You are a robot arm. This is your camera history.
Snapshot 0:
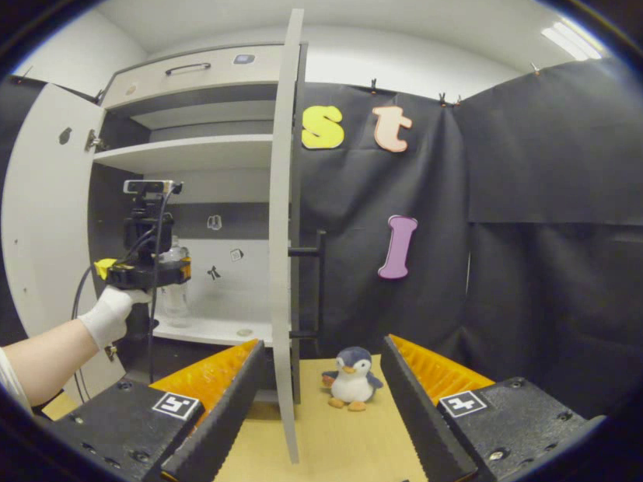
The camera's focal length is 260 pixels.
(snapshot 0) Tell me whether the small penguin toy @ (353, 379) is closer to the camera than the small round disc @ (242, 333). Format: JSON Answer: {"result": false}
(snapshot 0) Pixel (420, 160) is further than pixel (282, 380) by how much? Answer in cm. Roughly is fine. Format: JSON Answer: {"result_cm": 76}
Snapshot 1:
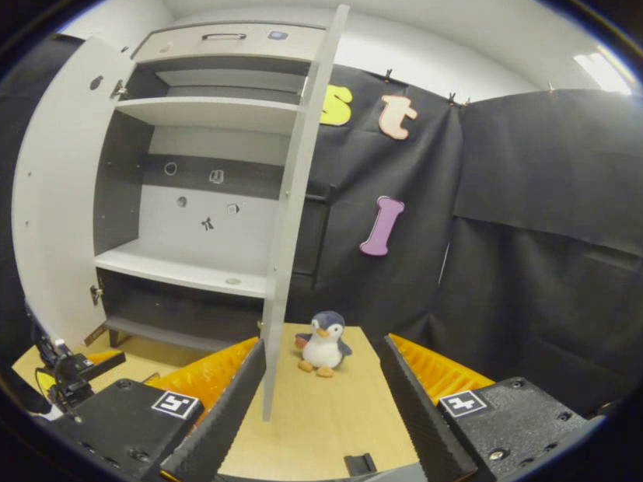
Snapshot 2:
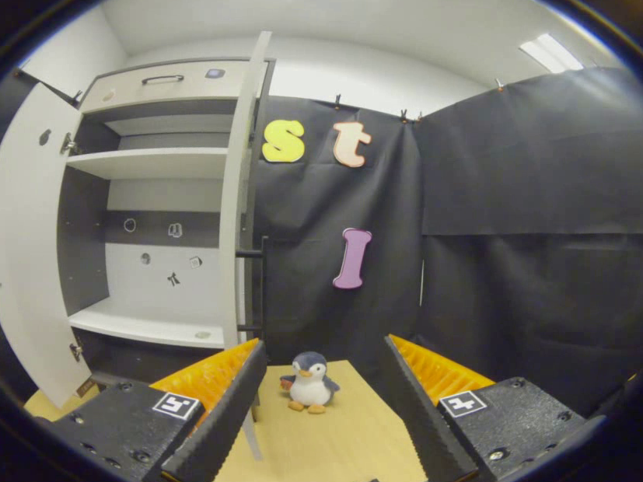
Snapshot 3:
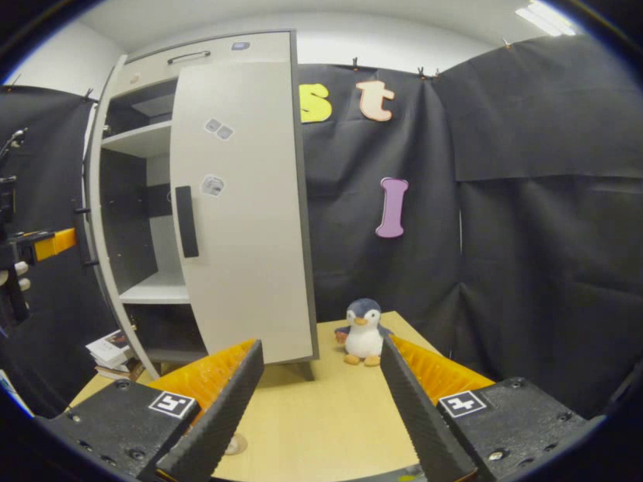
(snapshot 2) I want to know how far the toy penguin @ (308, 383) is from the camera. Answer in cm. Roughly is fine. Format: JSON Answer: {"result_cm": 64}
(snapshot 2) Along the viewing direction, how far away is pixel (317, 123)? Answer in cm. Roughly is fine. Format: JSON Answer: {"result_cm": 103}
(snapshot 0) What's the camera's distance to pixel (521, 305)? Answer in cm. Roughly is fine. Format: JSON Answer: {"result_cm": 72}
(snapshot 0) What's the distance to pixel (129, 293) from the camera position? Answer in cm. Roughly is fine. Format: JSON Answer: {"result_cm": 24}
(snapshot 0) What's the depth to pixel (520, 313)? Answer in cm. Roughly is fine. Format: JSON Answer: {"result_cm": 72}
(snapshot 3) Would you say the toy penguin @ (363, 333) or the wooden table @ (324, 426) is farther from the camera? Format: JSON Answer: {"result": "toy penguin"}
